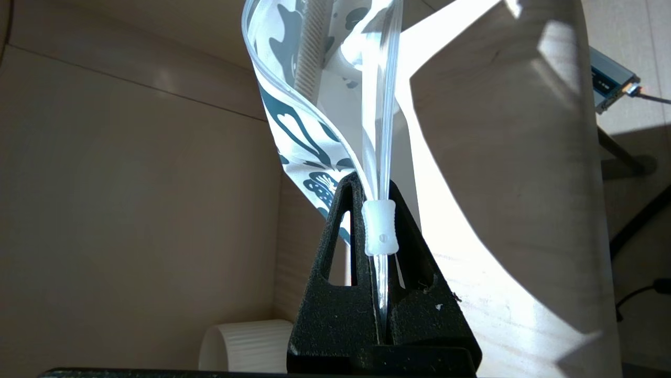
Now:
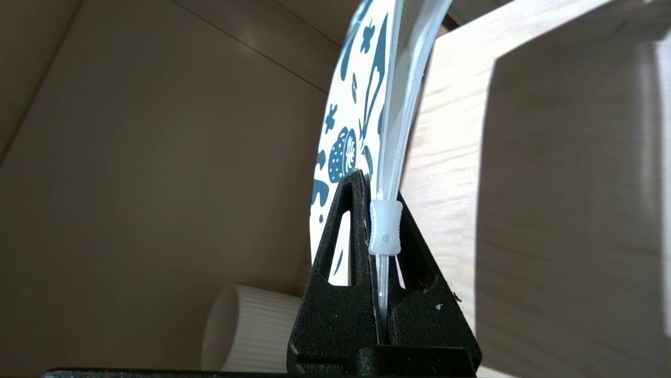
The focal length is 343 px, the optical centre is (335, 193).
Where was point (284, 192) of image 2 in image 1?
[247, 224]
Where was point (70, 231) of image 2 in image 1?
[46, 318]
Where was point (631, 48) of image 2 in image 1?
[510, 76]
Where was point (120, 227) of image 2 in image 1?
[96, 299]
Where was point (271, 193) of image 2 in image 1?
[235, 229]
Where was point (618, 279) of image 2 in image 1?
[527, 274]
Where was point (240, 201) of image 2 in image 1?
[208, 244]
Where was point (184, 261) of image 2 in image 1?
[167, 313]
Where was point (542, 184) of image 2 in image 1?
[463, 199]
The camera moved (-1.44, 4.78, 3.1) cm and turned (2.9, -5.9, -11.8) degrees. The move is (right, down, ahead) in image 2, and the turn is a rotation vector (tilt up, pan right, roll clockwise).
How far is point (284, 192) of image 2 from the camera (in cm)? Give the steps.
In image 1: (247, 224)
Lens distortion: small
Corrected for the turn = (247, 224) rotated by (-2.9, 5.9, 11.8) degrees = (277, 226)
Disparity in y = 226 - 192 = 34 px
Pixels from centre = 226 - 193 = 33 px
Depth = (focal length × move down - pixels from centre × move ahead) / disparity = (343 × 4.78 - 33 × 3.1) / 34 = (1639.54 - 102.3) / 34 = 1537.24 / 34 = 45.2 cm
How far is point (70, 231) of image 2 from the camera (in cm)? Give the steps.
In image 1: (46, 318)
Lens distortion: small
Corrected for the turn = (46, 318) rotated by (-2.9, 5.9, 11.8) degrees = (79, 272)
Disparity in y = 272 - 231 = 41 px
Pixels from centre = 272 - 193 = 79 px
Depth = (focal length × move down - pixels from centre × move ahead) / disparity = (343 × 4.78 - 79 × 3.1) / 41 = (1639.54 - 244.9) / 41 = 1394.64 / 41 = 34.0 cm
